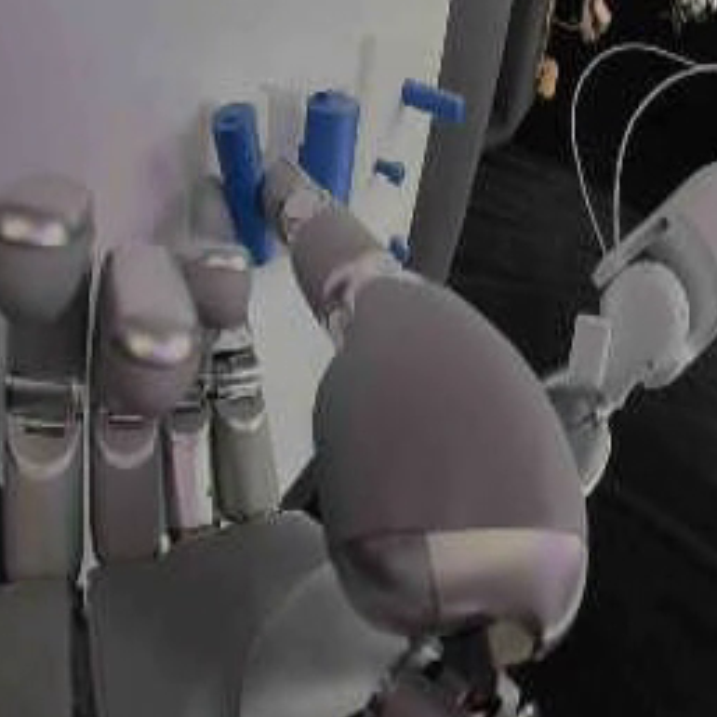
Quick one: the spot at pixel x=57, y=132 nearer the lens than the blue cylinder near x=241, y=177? Yep
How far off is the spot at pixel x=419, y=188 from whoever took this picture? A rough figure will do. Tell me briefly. The depth is 39 centimeters.
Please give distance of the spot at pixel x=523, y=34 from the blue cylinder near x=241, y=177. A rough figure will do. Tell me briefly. Straight line: 153 centimeters.
